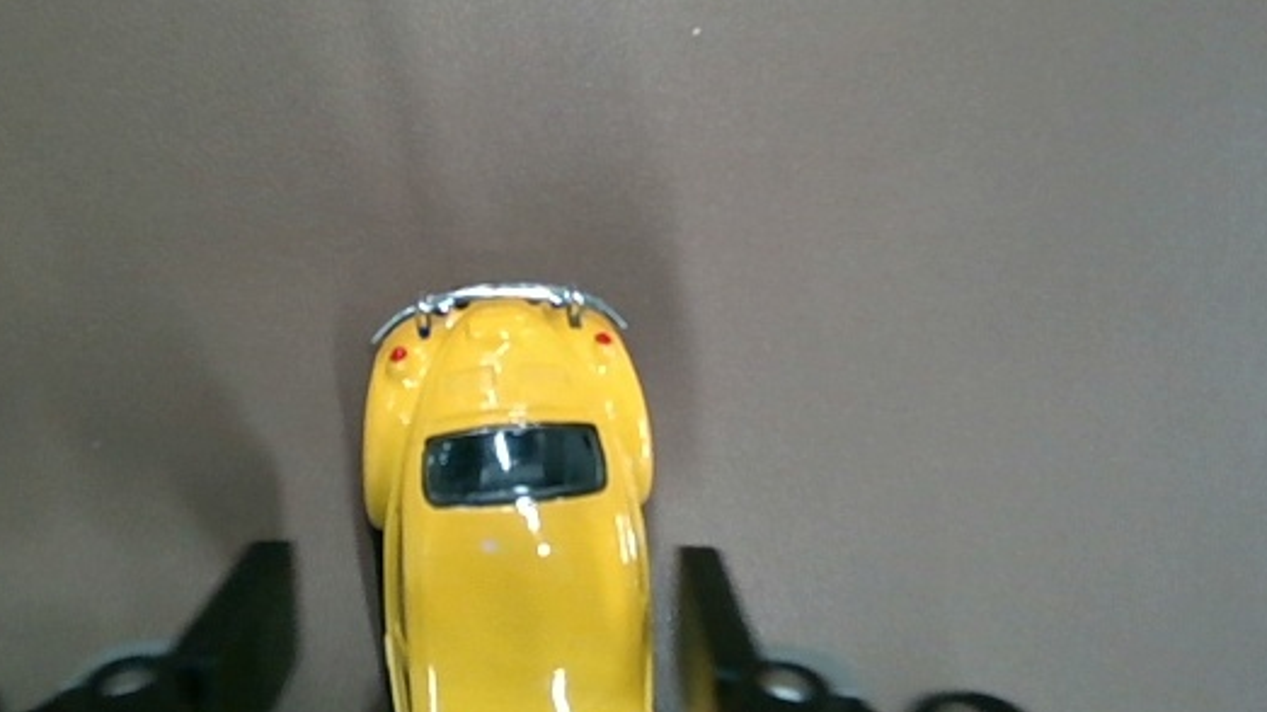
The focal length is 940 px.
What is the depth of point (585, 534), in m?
0.136
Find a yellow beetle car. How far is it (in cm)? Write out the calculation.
Pixel: (507, 420)
Edge pixels: (383, 560), (645, 551)
Size in pixels = √((645 − 383)² + (560 − 551)²) = 262 px
Physical size ≈ 3.9 cm
Depth = focal length × physical size ÷ size in pixels = 940 × 3.9 ÷ 262 = 14.0 cm
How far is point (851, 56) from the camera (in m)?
0.165
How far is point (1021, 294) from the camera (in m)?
0.173
